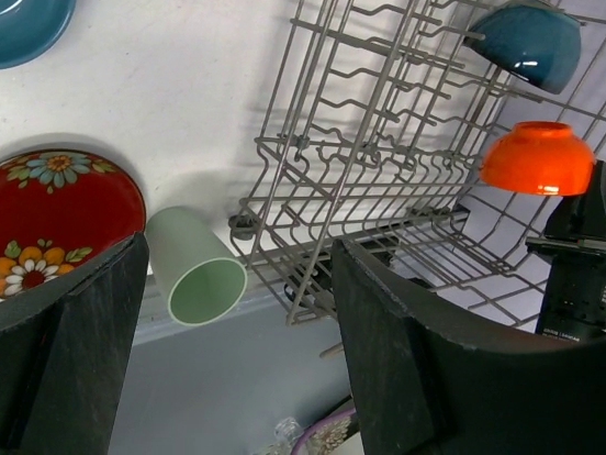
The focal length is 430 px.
Operator: If one sentence says the pale green cup is not left of centre and another says the pale green cup is not right of centre, which sentence is wrong, the second or the first?
[a] the second [b] the first
Robot: b
Operator: Viewing the camera frame correctly, on which side of the gripper is the pale green cup, left or right?
[a] right [b] left
Robot: b
